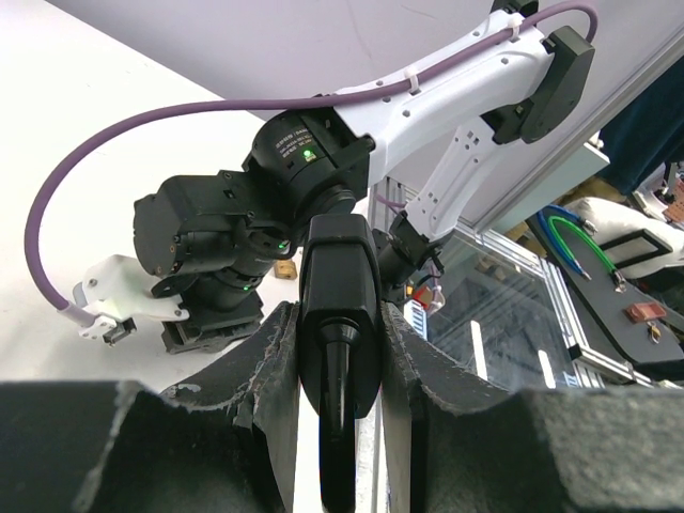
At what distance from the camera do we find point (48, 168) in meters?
0.512

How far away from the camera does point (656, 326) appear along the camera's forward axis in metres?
1.205

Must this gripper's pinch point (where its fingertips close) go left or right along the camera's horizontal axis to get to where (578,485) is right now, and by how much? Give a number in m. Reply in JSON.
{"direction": "right", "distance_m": 0.017}

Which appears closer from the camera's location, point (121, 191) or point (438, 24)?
point (121, 191)

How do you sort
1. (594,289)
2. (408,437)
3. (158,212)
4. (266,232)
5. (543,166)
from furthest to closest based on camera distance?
(594,289)
(543,166)
(266,232)
(158,212)
(408,437)

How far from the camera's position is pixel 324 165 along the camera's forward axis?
11.21 inches

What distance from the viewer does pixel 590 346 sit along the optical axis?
0.943 m

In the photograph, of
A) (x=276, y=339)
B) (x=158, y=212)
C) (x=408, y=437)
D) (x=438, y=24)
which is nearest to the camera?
(x=408, y=437)

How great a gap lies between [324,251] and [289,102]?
0.674 ft

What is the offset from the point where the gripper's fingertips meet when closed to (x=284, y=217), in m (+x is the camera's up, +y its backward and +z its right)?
(0.049, -0.156, -0.042)

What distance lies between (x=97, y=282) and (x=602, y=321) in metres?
1.129

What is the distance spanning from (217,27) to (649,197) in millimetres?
2112

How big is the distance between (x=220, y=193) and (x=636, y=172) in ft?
6.471

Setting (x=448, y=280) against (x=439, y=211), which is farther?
(x=448, y=280)

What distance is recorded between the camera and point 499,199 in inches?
37.37

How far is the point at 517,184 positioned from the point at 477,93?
2.124 ft

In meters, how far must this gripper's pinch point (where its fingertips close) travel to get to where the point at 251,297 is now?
0.278

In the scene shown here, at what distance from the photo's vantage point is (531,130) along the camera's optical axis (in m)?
0.408

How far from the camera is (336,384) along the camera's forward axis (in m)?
0.100

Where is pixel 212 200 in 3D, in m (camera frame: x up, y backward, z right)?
(0.039, -0.274, -0.085)

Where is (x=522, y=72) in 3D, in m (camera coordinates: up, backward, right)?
(0.154, -0.339, 0.147)

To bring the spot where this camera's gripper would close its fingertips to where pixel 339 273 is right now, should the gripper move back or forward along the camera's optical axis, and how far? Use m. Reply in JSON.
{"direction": "back", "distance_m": 0.027}

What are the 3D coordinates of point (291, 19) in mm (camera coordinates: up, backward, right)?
(427, -737, -91)

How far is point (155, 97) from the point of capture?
702 mm

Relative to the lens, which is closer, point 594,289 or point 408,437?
point 408,437

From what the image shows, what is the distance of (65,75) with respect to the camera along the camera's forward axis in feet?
2.059

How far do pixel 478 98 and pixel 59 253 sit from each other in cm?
45.1
